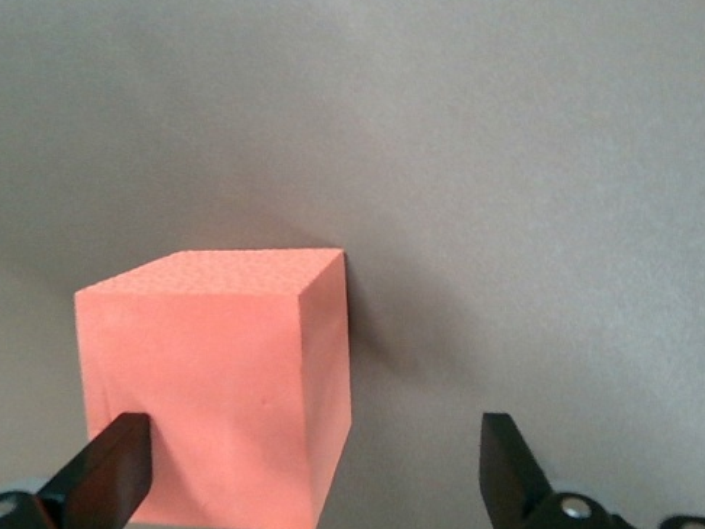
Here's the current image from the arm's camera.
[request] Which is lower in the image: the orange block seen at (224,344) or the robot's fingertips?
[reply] In the image, the robot's fingertips appear lower than the orange block seen at (224,344).
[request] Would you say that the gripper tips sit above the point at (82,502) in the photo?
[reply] Yes.
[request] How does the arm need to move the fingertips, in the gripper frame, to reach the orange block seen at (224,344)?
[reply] Roughly 2.2 centimeters left, 3.5 centimeters up and 2.2 centimeters back.
